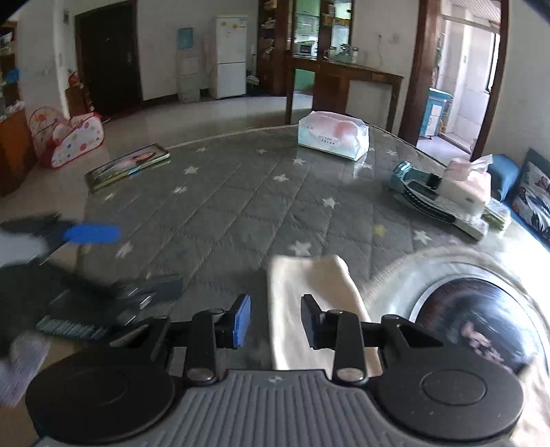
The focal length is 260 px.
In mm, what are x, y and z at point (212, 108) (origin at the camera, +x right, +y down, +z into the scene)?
(-882, -1846, 3246)

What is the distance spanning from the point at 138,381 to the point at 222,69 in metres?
4.30

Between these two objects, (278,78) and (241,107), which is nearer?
(241,107)

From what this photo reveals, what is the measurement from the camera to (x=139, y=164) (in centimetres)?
39.9

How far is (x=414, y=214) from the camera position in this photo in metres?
0.33

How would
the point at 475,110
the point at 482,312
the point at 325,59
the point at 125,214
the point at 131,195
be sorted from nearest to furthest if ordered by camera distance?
the point at 482,312, the point at 125,214, the point at 131,195, the point at 325,59, the point at 475,110

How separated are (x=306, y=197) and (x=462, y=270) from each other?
0.749 ft

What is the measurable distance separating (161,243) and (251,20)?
4903 mm

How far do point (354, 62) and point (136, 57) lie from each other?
132.97 inches

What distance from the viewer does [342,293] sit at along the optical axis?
21.5 cm

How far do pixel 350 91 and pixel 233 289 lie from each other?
2.82m

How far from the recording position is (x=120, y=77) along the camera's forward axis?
3001mm

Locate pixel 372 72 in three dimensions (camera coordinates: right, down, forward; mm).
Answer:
(797, -1355, 1670)

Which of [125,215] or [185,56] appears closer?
[125,215]

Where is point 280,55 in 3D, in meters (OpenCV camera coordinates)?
(0.095, -3.007, 3.443)

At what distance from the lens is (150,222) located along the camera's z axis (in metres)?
0.29

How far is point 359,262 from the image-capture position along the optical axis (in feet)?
0.85

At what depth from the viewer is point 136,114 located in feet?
10.69

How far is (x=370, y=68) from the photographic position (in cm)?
181.8

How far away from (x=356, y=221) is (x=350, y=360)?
262 millimetres

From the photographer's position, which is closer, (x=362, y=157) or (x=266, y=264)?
(x=266, y=264)

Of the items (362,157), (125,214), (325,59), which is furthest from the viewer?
(325,59)

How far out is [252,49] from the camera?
368.7cm
